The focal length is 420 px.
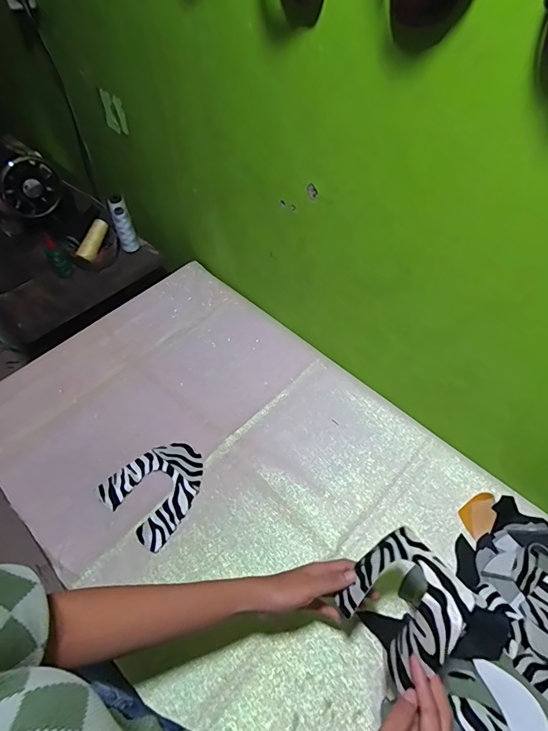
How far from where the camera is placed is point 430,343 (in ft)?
2.13

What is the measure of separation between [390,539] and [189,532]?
0.33 m

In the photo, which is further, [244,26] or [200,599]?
[244,26]

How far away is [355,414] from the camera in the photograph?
78.9 cm

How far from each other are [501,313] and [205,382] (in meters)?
0.55

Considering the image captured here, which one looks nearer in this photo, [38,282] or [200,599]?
[200,599]

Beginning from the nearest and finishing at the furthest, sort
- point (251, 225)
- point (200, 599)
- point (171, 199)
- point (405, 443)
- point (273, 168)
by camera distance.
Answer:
point (200, 599)
point (273, 168)
point (405, 443)
point (251, 225)
point (171, 199)

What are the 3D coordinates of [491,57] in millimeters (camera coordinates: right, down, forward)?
(206, -292, 404)

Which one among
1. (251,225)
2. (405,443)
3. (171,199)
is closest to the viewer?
(405,443)

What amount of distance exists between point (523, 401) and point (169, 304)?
725 mm

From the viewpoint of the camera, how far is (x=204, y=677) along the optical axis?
55.7 centimetres

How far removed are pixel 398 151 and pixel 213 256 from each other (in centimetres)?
57.1

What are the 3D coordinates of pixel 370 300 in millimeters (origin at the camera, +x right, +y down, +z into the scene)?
(155, -104, 681)

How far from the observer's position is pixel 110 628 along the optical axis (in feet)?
1.29

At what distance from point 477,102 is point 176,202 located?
70.7 centimetres

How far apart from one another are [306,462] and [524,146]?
53.2 centimetres

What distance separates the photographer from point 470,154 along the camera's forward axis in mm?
457

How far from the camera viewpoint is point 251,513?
0.69 meters

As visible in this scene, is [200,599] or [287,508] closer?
[200,599]

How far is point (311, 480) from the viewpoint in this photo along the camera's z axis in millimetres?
717

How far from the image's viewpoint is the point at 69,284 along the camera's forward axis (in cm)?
105.4

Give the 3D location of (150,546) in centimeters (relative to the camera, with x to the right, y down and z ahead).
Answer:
(-19.4, 28.4, 65.2)

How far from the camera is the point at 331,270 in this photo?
69.6 cm
